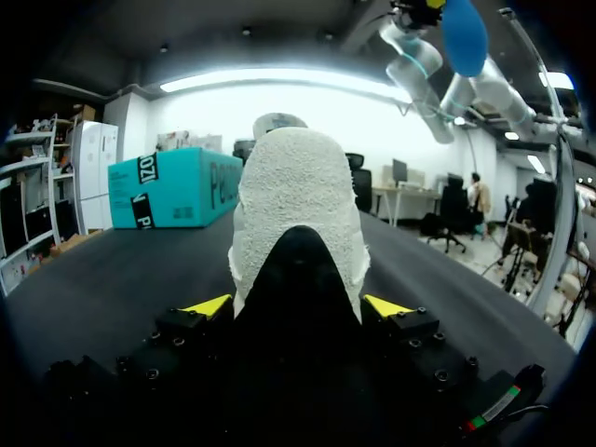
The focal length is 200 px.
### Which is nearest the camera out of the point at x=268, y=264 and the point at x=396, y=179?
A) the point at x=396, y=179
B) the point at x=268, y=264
B

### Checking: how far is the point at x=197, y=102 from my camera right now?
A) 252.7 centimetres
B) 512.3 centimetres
A

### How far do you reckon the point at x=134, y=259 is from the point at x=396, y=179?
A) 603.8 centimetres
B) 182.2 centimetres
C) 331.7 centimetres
C

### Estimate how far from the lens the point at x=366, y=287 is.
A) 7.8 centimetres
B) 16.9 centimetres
B

